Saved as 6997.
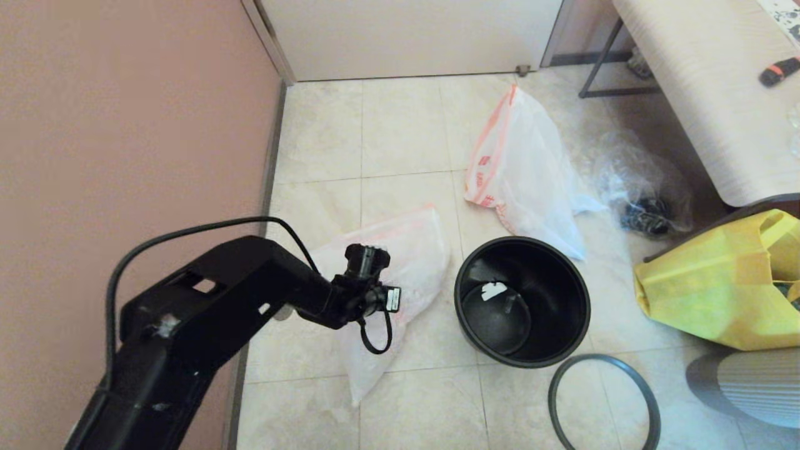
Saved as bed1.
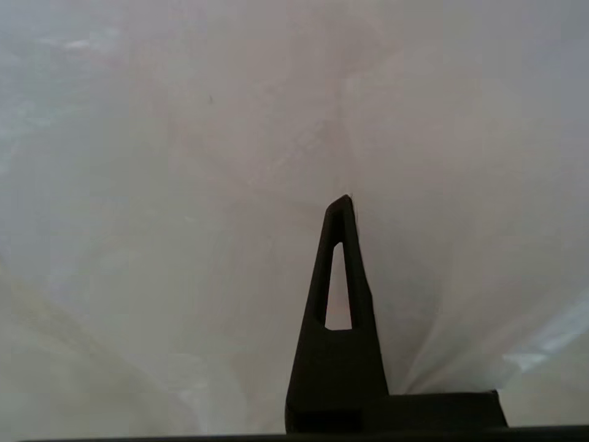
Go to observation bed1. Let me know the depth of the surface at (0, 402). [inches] About 13.9 inches
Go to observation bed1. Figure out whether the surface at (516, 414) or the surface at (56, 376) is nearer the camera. The surface at (56, 376)
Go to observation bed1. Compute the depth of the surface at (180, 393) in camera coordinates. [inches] About 14.5 inches
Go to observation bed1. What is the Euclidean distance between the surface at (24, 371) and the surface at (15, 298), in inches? About 2.6 inches
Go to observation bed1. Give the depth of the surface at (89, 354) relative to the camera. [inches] About 13.8 inches
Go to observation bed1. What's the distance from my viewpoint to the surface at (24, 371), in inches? About 13.6 inches
